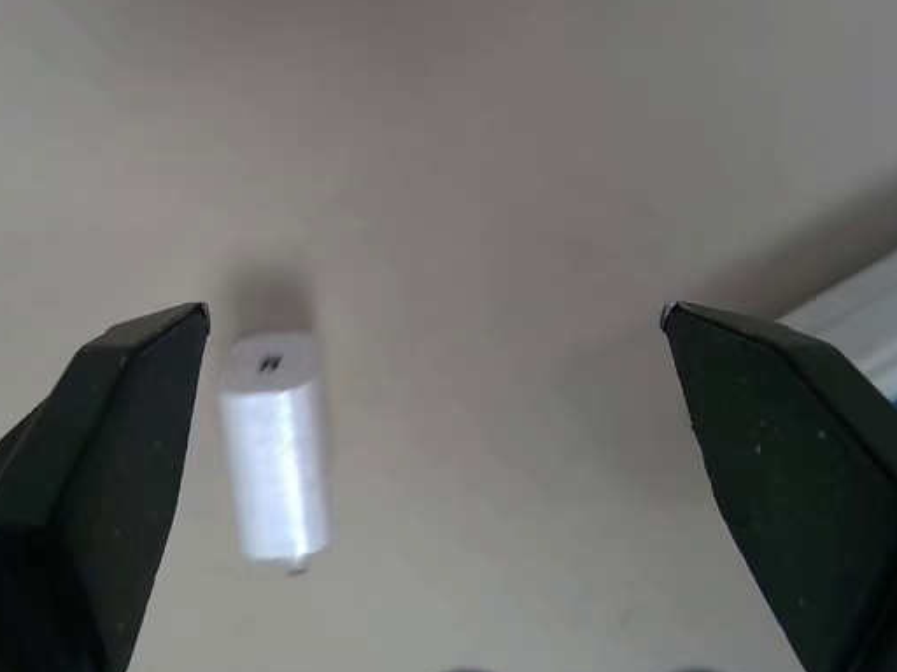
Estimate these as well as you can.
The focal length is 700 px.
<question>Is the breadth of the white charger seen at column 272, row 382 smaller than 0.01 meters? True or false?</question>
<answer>false</answer>
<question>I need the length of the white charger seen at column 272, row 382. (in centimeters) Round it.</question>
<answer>6 centimeters</answer>
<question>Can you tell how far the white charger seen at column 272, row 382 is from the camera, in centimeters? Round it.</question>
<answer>17 centimeters</answer>
